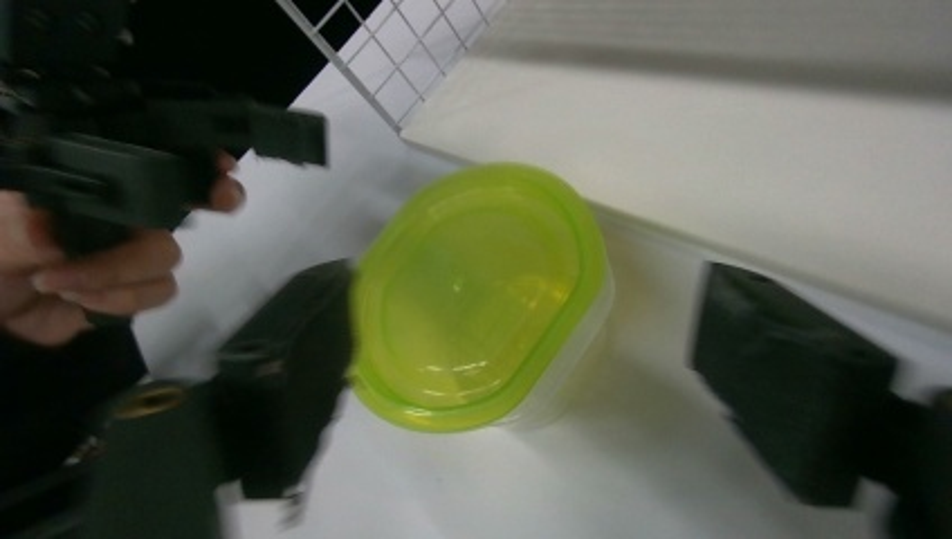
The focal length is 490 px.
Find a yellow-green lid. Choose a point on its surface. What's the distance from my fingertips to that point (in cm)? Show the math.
Where the fingertips would meet: at (513, 297), depth ≈ 11.2 cm
Yellow-green lid: at (481, 275), depth ≈ 17.6 cm
Ahead = object depth − fingertip depth = 17.6 − 11.2 = 6.4 cm
Right of the fingertips ≈ -0.6 cm
Down from the fingertips ≈ -0.4 cm
Distance = √(ahead² + right² + down²) = √(6.4² + (-0.6)² + (-0.4)²) = 6.4 cm
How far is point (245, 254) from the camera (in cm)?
38.8
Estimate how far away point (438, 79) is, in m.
0.375
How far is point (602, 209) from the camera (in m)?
0.225
